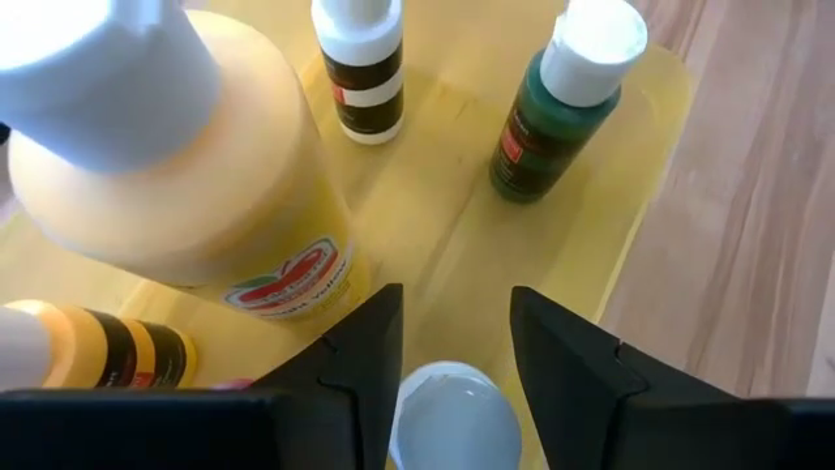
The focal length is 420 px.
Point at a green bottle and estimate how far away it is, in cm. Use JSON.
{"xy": [569, 90], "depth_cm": 13.5}
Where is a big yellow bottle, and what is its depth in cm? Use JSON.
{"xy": [172, 182], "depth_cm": 6.2}
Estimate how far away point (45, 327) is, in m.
0.11
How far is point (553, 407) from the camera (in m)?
0.08
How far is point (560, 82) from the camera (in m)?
0.14
